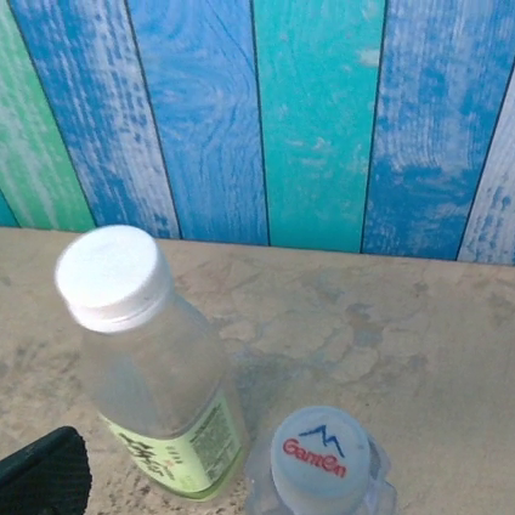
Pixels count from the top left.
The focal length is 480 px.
### Trimming the picture from its left side, which would disappear sooner: the bluish cap seen at (322, 463) or the white cap seen at (114, 277)?
Options: the white cap | the bluish cap
the white cap

### Treating the image as a 2D array with row 0 at the bottom, is the green-yellow-labelled bottle seen at (163, 400) in a higher-numbered row than the white cap seen at (114, 277)?
Options: no | yes
no

### Hauling the bluish cap seen at (322, 463) over to the white cap seen at (114, 277), which side of the bluish cap seen at (322, 463) is the leading side, left or right?
Options: right | left
left

### If the green-yellow-labelled bottle seen at (163, 400) were pushed sideways toward the image's nearest edge, would it go left or right?
Options: right | left
left

### To drag the green-yellow-labelled bottle seen at (163, 400) away from the centre of the photo, which way should it be pulled, left or right?
Options: left | right
left

### If you spun the picture half a turn, which of the bluish cap seen at (322, 463) or the white cap seen at (114, 277) would sit lower in the frame?
Options: the white cap | the bluish cap
the white cap

